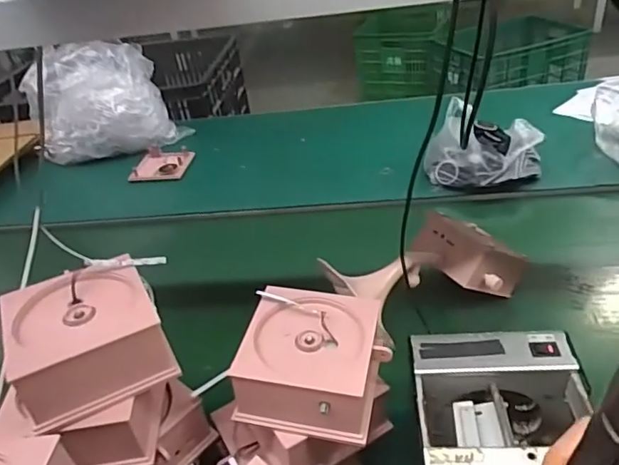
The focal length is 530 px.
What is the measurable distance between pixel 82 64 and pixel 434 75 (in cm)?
179.8

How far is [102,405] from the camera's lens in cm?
37.8

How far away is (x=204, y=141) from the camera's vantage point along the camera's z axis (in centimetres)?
107.9

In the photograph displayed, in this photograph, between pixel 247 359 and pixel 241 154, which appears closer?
pixel 247 359

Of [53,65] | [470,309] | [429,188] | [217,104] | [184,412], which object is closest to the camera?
[184,412]

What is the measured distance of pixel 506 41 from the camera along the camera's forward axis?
2462 mm

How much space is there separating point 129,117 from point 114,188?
0.152 meters

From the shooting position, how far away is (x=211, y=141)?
3.537ft

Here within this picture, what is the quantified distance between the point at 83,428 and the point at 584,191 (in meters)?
0.802

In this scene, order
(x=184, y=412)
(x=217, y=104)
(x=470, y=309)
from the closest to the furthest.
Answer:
(x=184, y=412)
(x=470, y=309)
(x=217, y=104)

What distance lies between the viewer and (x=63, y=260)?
578 millimetres

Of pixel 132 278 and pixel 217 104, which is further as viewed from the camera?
pixel 217 104

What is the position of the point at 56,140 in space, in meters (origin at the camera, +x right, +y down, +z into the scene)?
(-0.511, -0.185, 1.064)

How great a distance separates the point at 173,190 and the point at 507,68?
1633 millimetres

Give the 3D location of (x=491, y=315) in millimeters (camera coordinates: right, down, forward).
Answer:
(225, 103, 654)

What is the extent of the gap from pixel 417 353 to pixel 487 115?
78.1cm

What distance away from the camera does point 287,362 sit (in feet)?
1.361

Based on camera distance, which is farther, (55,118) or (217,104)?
(217,104)

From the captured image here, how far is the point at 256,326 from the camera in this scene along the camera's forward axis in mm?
438

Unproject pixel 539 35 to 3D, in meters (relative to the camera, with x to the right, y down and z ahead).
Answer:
(1.063, -0.910, 2.433)

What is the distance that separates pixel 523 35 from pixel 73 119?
2135 millimetres

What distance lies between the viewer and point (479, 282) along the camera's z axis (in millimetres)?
623

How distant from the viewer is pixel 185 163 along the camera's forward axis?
1041 mm
